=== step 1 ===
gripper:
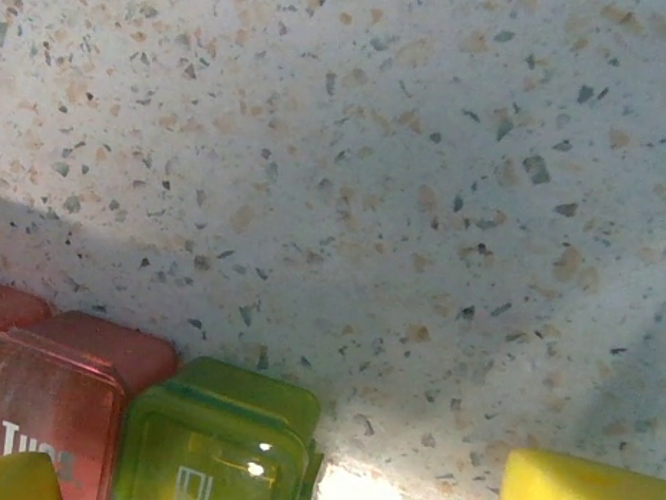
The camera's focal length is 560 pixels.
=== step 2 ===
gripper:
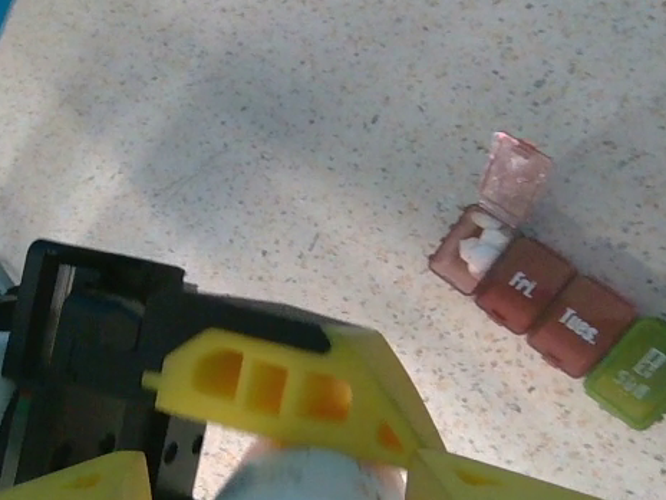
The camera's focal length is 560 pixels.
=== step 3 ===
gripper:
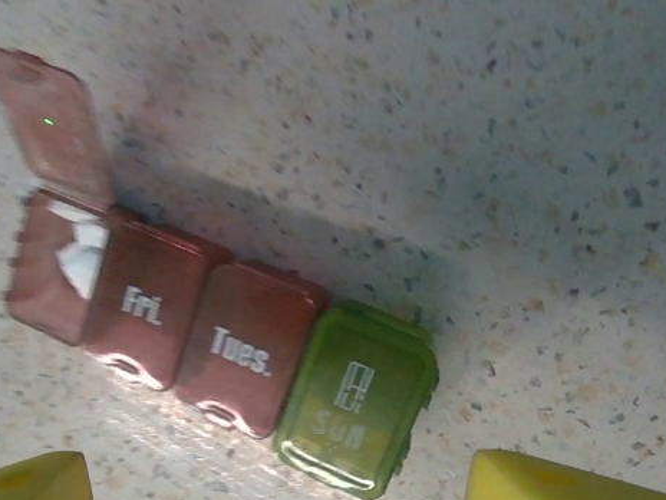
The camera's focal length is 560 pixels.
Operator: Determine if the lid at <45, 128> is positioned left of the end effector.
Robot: yes
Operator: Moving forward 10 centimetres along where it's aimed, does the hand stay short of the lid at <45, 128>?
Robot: no
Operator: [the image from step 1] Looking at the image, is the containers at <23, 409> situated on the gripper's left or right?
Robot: left
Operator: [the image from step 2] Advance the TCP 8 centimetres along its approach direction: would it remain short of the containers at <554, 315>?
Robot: yes
